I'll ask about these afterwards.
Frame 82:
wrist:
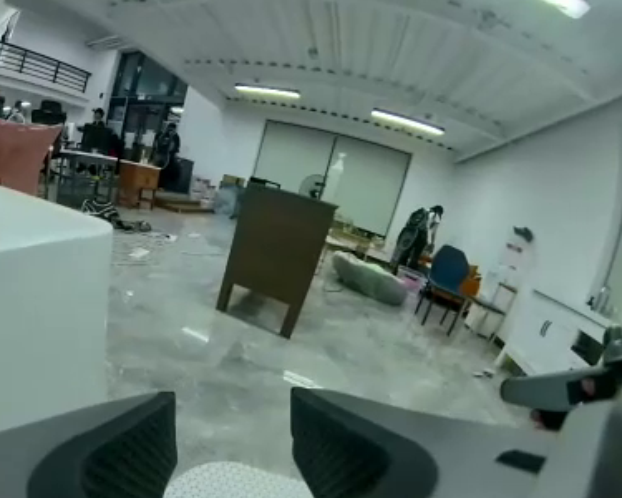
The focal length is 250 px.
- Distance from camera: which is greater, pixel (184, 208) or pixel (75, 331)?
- Pixel (184, 208)
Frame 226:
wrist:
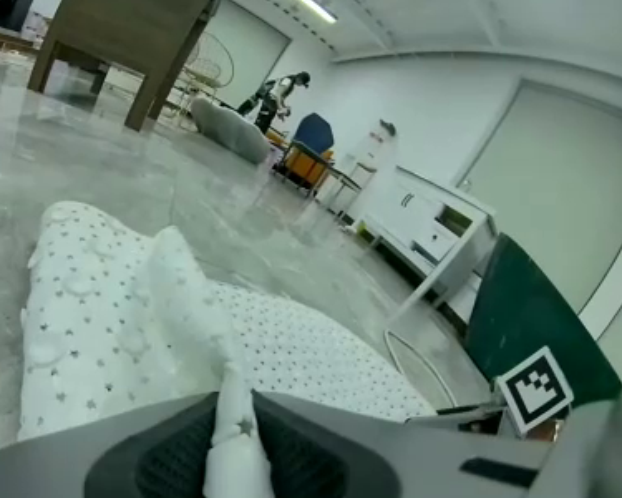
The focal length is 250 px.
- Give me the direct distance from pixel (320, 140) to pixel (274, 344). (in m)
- 2.74 m
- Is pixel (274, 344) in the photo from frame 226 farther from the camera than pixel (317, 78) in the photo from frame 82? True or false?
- False
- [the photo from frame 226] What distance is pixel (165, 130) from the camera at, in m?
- 1.10 m
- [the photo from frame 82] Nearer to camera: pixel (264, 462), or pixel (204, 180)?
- Pixel (264, 462)
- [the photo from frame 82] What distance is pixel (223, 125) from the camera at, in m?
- 5.14 m
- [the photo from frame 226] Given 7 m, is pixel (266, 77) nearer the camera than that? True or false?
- True
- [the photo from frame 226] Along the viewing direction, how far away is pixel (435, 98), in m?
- 2.95 m
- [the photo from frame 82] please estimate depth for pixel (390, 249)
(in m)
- 5.69 m
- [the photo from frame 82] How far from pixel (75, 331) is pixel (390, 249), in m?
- 5.80 m
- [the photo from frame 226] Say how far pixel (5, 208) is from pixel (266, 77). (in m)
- 6.04 m
